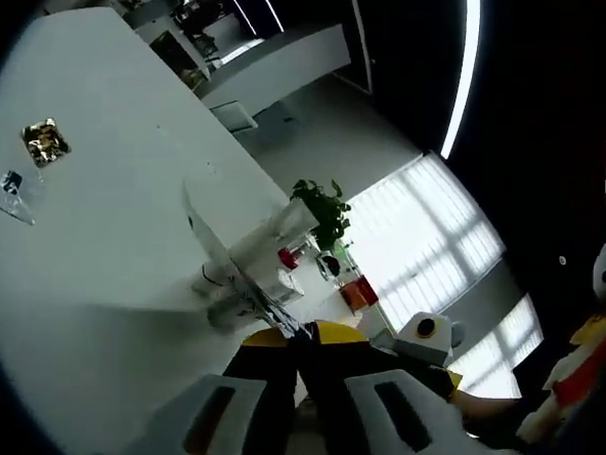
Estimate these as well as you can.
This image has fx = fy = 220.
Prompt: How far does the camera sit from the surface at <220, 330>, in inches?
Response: About 10.2 inches.

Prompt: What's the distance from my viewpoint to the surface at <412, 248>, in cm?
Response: About 232.6 centimeters.

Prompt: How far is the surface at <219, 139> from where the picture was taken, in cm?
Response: About 81.0 centimeters.

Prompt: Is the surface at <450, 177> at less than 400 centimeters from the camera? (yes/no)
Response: Yes.

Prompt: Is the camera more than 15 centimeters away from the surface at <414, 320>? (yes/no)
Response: Yes.

